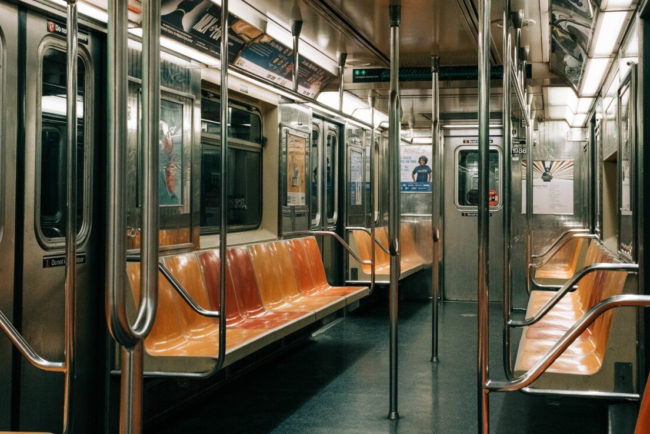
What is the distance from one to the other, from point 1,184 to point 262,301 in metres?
2.56

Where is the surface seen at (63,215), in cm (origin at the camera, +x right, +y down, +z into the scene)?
(-126, -1, 378)

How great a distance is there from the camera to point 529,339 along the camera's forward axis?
4219 millimetres

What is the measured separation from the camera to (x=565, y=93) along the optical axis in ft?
28.2

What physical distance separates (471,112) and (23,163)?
25.0 ft

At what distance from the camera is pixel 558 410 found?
4919 millimetres

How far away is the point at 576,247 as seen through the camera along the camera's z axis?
802 centimetres

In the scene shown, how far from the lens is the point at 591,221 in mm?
8603

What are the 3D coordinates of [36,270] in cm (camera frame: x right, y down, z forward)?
(-133, 24, 361)

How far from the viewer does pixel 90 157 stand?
12.0 feet

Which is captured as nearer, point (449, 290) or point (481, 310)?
point (481, 310)

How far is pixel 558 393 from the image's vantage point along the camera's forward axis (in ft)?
10.7

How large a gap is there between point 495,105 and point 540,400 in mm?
6026

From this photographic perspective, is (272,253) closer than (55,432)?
No

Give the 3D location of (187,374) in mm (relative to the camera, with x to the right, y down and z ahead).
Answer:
(-649, 747, 3721)

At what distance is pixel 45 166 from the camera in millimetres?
3667

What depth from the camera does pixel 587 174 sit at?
951 centimetres

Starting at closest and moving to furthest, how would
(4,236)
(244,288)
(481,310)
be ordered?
(481,310) → (4,236) → (244,288)

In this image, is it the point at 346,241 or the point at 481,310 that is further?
the point at 346,241

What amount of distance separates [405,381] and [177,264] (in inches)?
75.0

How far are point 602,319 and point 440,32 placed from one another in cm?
293

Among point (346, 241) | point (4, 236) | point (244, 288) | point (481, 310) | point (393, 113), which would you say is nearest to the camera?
point (481, 310)

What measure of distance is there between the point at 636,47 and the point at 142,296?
3.56m
